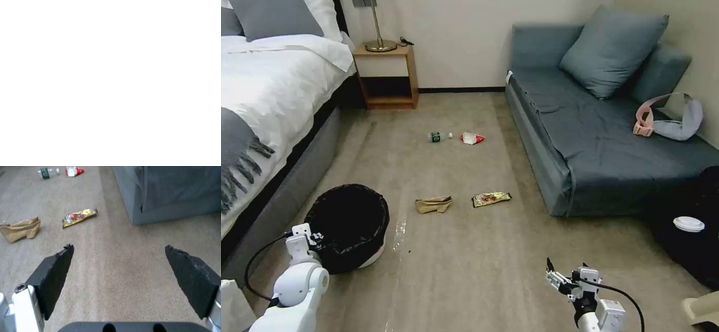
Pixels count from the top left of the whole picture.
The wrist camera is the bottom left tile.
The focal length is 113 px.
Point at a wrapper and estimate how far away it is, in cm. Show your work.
Position in the image: (79, 217)
Opposite edges: (62, 222), (96, 209)
Span in pixels = sqrt((96 - 62)^2 + (222 - 209)^2) = 36 px
True span ≈ 20.1 cm
Depth = focal length * true span / span in pixels = 113 * 20.1 / 36 = 63.1 cm
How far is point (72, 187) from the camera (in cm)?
88.0
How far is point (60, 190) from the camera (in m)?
0.864
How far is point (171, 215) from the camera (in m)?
0.576
